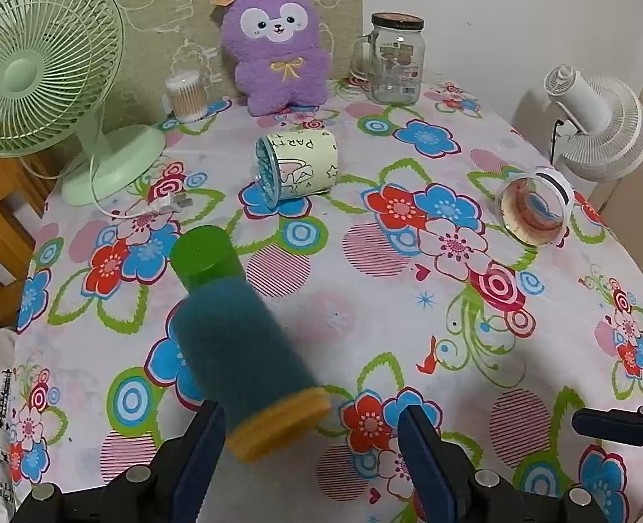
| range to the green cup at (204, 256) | 9.6 inches |
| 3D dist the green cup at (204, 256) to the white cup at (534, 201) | 13.7 inches |
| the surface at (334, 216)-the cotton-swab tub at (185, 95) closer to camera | the surface at (334, 216) |
